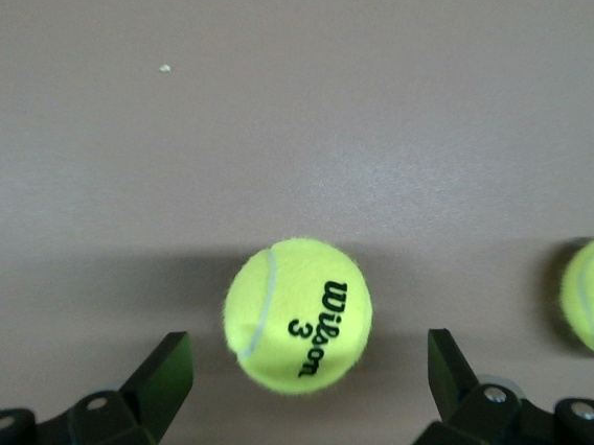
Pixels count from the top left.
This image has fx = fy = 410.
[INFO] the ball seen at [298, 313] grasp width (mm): 65
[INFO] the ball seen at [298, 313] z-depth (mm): 163
